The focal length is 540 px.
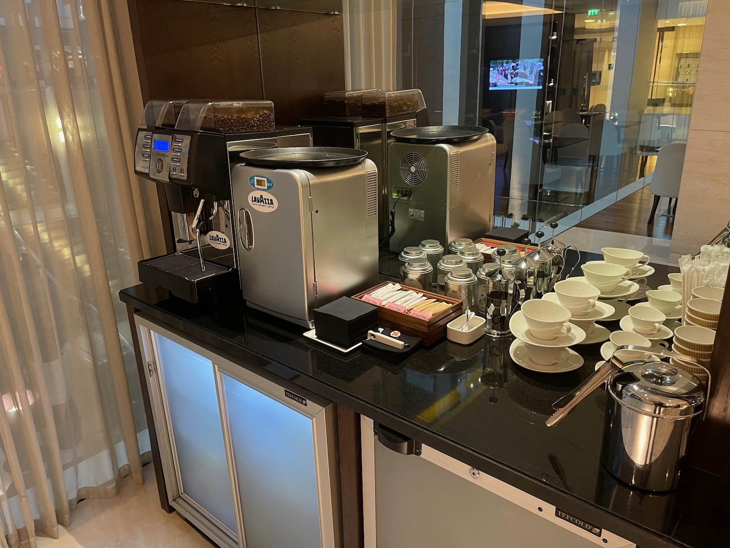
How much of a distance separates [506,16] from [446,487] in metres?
3.29

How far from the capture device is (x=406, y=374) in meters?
1.31

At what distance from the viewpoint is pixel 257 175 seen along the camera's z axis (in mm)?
1483

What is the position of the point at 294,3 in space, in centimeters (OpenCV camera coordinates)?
(-29, -112, 225)

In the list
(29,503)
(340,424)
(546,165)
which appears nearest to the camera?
(340,424)

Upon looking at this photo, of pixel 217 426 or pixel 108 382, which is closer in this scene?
pixel 217 426

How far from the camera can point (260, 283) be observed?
162 cm

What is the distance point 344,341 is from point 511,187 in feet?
9.78

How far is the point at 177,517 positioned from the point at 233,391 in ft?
3.00

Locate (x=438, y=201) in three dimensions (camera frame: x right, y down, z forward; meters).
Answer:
(0.26, -0.26, 1.95)

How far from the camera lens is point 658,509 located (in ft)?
2.89

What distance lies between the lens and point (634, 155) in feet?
13.7

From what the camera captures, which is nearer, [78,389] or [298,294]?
[298,294]

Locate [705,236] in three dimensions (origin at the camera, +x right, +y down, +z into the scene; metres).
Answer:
(1.76, -0.20, 2.80)

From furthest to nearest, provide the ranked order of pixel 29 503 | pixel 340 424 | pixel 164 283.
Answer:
pixel 29 503 > pixel 164 283 > pixel 340 424

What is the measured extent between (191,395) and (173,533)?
2.19ft

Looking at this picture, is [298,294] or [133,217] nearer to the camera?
[298,294]

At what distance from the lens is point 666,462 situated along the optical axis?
2.93 feet

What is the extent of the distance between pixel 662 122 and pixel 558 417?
143 inches

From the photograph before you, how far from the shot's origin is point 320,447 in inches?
53.2

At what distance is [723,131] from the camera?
2.63 meters

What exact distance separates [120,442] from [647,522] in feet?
6.95

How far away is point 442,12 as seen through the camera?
3.25 metres
